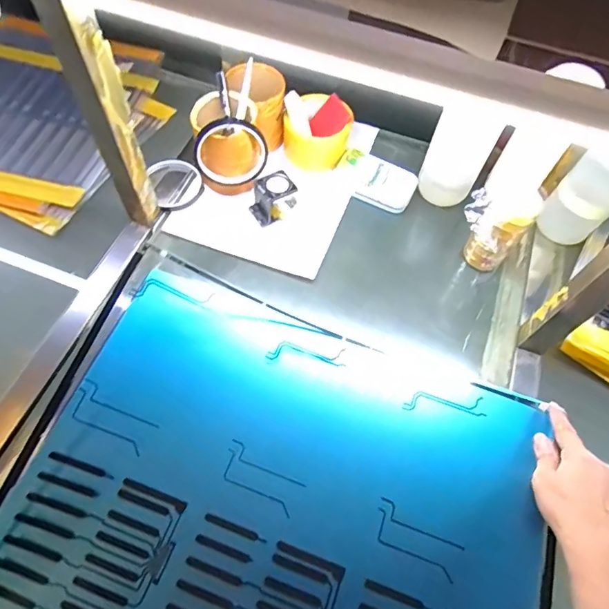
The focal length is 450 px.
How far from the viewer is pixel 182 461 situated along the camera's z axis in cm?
44.9

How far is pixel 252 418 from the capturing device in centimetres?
47.6

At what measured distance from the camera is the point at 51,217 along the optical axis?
23.18 inches

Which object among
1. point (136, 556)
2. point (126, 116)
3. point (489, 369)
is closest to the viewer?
point (136, 556)

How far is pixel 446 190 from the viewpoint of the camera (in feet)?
2.006

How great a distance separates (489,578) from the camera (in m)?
0.411

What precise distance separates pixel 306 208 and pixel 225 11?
9.47 inches

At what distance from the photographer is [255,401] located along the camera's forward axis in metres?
0.484

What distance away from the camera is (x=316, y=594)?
40.4 cm

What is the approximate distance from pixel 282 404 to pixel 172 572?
183mm

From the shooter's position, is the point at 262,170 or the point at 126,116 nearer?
the point at 126,116

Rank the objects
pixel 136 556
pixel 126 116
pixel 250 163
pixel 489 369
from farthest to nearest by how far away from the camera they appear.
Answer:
pixel 250 163 → pixel 489 369 → pixel 126 116 → pixel 136 556

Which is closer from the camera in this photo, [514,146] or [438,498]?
[438,498]

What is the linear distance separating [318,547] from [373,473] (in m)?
0.087

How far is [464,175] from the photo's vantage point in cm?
59.2

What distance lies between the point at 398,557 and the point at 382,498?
0.052 metres

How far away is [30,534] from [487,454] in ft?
1.485

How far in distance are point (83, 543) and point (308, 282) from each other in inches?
14.13

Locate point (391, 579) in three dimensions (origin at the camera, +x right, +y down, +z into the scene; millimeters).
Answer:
(80, 252, 413)

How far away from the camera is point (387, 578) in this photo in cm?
41.3

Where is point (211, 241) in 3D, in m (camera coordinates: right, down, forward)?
(-0.121, -0.082, 0.588)

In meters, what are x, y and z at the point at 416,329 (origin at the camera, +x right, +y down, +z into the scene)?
(0.135, 0.030, 0.549)

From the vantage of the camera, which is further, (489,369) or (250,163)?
(250,163)
